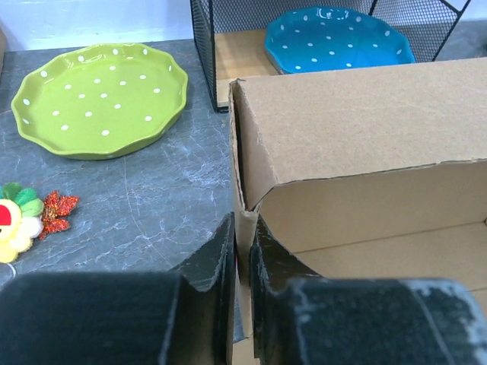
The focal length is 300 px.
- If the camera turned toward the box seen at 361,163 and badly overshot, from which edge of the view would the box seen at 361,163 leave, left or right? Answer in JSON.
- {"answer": "left"}
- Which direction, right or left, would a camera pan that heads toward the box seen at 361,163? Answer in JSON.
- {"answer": "right"}
